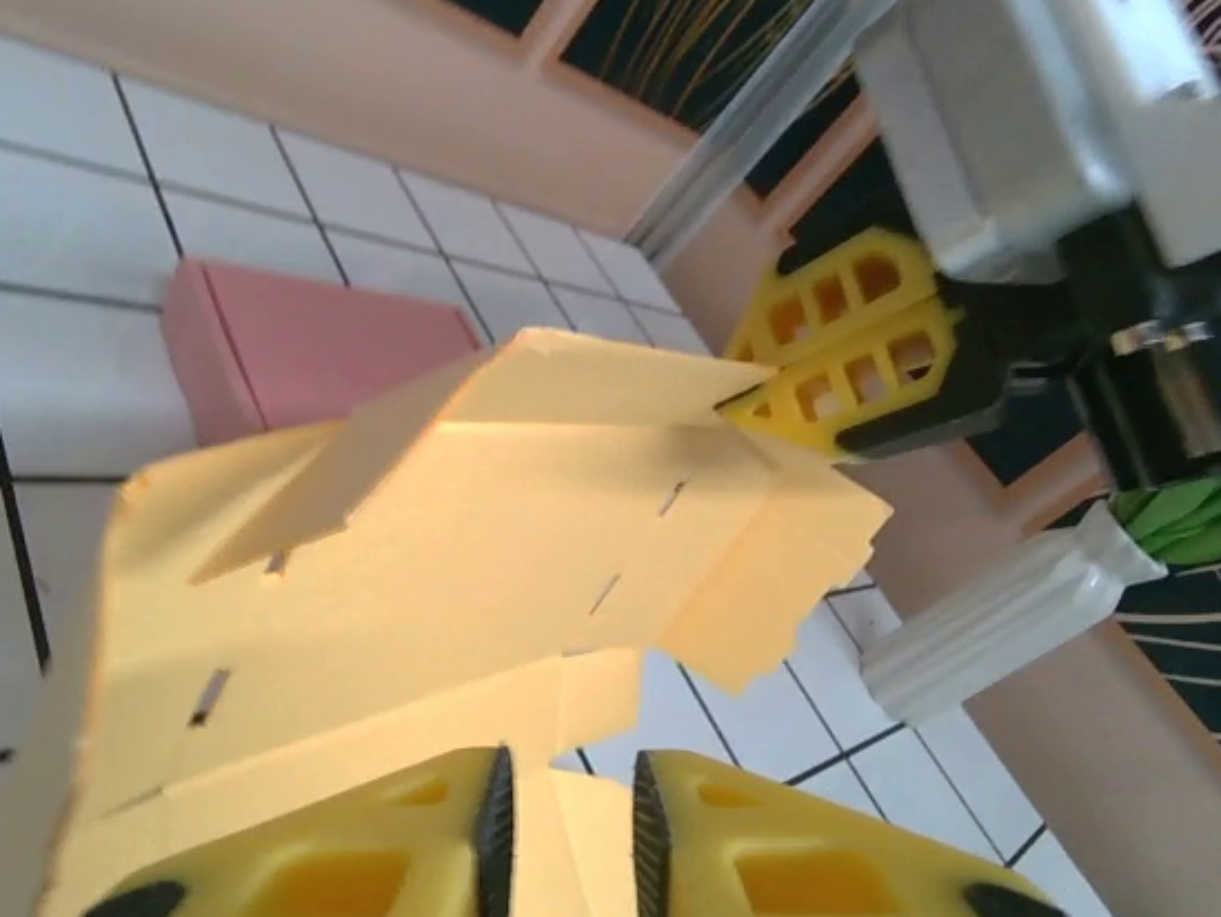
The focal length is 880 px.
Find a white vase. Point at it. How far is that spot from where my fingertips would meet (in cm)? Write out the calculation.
Where the fingertips would meet: at (575, 788), depth ≈ 9.4 cm
White vase: at (1000, 620), depth ≈ 52.9 cm
Forward = object depth − fingertip depth = 52.9 − 9.4 = 43.5 cm
Right of the fingertips ≈ 26.4 cm
Down from the fingertips ≈ 5.8 cm
Straight-line distance = √(forward² + right² + down²) = √(43.5² + 26.4² + 5.8²) = 51.2 cm
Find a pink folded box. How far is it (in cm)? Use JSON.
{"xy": [314, 343], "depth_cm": 38.6}
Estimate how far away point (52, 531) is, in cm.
30.0
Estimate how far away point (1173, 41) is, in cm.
11.9
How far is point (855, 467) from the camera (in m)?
0.774
